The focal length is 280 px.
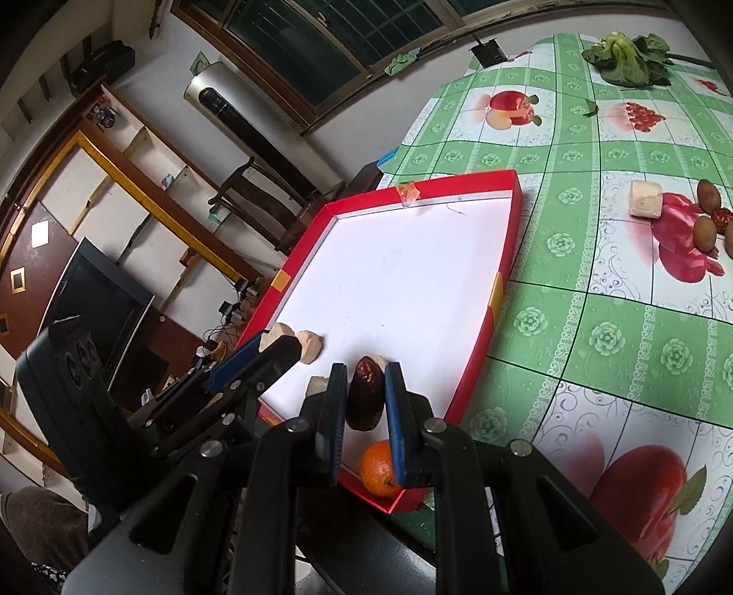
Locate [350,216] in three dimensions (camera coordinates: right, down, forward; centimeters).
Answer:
(-1.7, -11.4, 36.3)

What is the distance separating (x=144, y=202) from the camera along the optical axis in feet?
4.422

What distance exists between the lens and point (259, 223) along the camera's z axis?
1544mm

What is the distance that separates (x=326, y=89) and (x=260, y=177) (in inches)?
30.15

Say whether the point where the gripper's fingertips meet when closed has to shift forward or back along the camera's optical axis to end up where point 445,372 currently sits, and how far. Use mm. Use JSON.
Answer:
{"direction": "forward", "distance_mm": 37}

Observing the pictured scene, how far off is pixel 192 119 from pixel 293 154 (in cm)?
82.8

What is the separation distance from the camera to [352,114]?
1.482m

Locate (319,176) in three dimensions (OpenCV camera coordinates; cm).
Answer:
(-29.8, -85.4, 176.9)

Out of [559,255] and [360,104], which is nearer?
[559,255]

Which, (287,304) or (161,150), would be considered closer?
(287,304)

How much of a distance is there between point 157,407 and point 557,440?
23.6 cm

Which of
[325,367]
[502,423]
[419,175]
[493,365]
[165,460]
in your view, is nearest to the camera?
[165,460]

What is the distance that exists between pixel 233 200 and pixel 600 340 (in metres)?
1.750

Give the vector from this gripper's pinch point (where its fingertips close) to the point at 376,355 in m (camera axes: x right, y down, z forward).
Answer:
(0.009, 0.003, 0.074)

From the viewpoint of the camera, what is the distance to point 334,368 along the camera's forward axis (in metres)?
0.115

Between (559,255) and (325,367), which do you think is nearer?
(559,255)

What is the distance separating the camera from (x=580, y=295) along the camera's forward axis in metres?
0.135

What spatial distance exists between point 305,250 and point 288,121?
1.867 meters

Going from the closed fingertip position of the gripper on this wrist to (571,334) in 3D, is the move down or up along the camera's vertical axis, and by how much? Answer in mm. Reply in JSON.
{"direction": "up", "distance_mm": 18}

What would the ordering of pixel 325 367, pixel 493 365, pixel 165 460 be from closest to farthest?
pixel 165 460
pixel 493 365
pixel 325 367

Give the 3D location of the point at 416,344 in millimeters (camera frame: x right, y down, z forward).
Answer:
(37, 30, 192)

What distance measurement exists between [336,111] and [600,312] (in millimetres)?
1877

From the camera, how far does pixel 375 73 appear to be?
1.210 m

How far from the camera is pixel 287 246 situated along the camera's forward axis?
1591 mm

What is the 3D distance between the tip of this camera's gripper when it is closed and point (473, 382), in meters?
0.064

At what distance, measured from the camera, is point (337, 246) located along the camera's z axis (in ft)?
1.122

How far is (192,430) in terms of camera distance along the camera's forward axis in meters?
0.105
